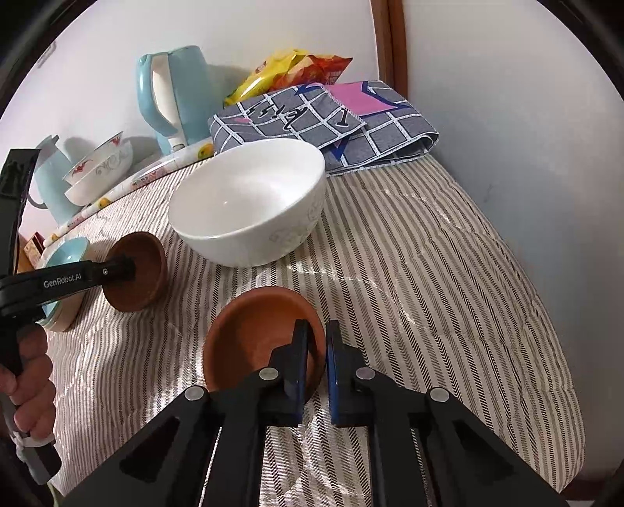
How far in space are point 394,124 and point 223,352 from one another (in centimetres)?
28.0

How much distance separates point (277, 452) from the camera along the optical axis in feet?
0.340

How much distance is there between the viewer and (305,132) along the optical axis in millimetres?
259

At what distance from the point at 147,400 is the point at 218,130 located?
0.289 meters

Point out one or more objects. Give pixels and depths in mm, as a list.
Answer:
- white bowl (249, 203): 203 mm

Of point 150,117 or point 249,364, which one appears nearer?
point 249,364

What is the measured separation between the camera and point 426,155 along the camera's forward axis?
0.259 meters

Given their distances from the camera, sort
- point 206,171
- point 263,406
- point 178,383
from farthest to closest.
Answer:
point 206,171, point 178,383, point 263,406

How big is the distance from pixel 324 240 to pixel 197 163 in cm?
28.0

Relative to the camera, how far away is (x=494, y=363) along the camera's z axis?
0.114 meters

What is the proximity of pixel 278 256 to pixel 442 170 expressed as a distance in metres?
0.219

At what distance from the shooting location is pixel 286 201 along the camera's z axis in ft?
0.633

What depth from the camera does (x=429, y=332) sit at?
0.137 meters

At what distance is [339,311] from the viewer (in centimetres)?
15.4

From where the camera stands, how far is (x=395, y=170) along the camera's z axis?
242 millimetres

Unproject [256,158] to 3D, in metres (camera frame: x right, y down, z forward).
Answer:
(-0.054, -0.098, 0.199)

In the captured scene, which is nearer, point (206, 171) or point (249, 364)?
point (249, 364)

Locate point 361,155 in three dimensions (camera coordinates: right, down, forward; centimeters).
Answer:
(5.0, -12.3, 24.6)
